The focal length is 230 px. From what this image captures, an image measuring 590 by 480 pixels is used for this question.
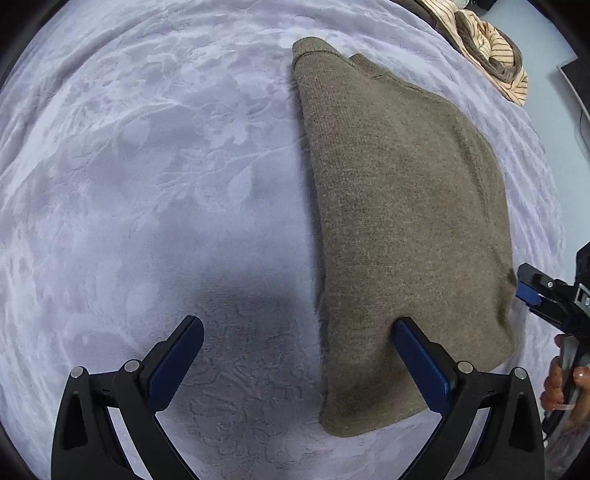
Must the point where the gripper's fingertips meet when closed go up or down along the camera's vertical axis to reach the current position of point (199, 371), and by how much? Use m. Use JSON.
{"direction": "down", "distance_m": 0.040}

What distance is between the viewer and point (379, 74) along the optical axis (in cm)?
16.8

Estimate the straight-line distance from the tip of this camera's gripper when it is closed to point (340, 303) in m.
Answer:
0.03

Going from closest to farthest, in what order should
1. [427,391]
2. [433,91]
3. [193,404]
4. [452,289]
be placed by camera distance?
[427,391] → [193,404] → [452,289] → [433,91]

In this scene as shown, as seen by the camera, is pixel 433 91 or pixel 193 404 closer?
pixel 193 404

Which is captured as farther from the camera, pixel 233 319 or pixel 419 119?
pixel 419 119

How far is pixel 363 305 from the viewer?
125mm

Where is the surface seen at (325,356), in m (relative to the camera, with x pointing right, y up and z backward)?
(0.018, -0.067, -0.136)

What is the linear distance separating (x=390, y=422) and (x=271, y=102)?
259 millimetres

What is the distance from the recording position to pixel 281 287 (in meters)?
0.13

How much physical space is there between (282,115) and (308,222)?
8.4 cm

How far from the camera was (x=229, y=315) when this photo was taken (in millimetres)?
126

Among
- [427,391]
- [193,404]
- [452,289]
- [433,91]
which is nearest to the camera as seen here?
[427,391]

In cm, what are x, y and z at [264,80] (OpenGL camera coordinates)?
(-2.7, 13.7, -14.5)

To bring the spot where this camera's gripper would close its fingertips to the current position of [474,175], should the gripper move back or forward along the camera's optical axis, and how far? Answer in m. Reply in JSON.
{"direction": "forward", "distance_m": 0.043}

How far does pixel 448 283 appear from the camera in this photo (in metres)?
0.15

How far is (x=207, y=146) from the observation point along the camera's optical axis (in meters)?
0.13

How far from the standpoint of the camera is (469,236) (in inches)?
6.35

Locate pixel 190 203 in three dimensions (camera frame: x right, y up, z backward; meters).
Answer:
(-0.066, 0.030, -0.128)

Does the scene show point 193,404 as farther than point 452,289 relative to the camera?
No

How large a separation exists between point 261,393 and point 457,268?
172mm

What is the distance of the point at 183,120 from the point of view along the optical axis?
12.7cm

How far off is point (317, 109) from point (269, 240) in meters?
0.10

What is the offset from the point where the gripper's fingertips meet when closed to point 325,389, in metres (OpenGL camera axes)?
(0.019, -0.059, -0.004)

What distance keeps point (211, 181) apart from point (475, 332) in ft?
0.80

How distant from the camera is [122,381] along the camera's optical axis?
0.155 feet

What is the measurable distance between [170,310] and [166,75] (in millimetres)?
183
